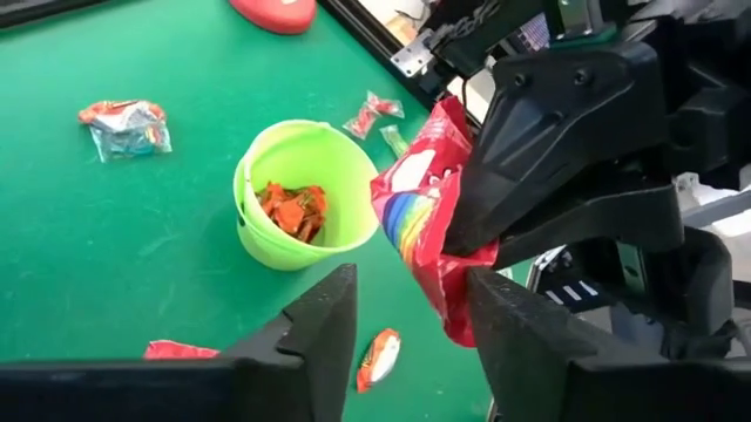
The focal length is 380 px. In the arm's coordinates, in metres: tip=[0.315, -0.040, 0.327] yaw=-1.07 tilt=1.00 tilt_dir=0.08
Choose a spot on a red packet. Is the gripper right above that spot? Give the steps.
Red packet: pixel (415, 188)
Going straight down, the gripper lands at: (414, 280)
Offset right in the picture ≈ 0.000 m
Offset up in the picture ≈ 0.032 m
Picture right, in the arm's axes = (cos(yaw), sin(yaw)) = (cos(-1.07), sin(-1.07)) = (0.480, -0.877)
Picture up, in the arm's axes = (-sin(yaw), cos(yaw)) = (0.877, 0.480)
Move = offset right * picture right + offset up * picture up = 0.000 * (0.480, -0.877) + 0.032 * (0.877, 0.480) = (0.028, 0.015) m
Goal = tip + move = (0.315, -0.040) + (0.028, 0.015) = (0.343, -0.025) m
Length of the move = sqrt(0.028^2 + 0.015^2) = 0.032 m
Lined up (within 0.02 m)? 0.032 >= 0.02, so no
